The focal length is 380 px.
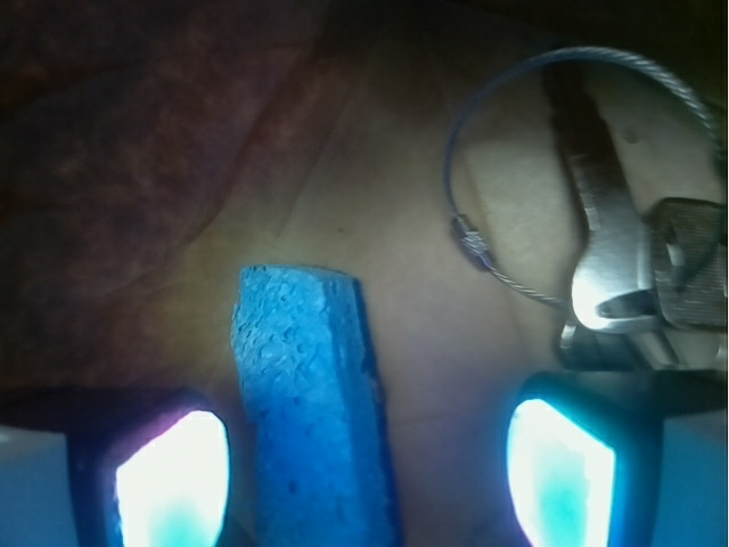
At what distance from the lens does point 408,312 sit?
3.44 inches

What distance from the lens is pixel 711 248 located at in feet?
0.21

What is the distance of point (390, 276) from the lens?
0.293 feet

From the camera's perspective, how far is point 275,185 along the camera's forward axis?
0.332 ft

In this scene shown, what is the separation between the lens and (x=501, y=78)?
0.267ft

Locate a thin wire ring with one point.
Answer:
[478,227]

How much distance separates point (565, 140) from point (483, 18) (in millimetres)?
35

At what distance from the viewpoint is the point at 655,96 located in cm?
7.0

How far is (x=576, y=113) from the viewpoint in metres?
0.08

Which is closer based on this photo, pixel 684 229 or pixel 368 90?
pixel 684 229

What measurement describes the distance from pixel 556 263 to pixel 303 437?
0.209 feet

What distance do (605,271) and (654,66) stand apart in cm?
4.4

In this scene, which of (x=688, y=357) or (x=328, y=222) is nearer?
(x=688, y=357)

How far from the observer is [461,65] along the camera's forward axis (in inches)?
3.34

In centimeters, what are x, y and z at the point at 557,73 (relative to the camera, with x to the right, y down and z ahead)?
(4.6, -4.4, 7.7)

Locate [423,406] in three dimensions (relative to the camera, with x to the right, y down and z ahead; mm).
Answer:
(18, 29, 85)

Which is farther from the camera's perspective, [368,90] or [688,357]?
[368,90]

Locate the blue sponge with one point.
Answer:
(308, 398)

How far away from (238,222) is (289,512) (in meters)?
0.07
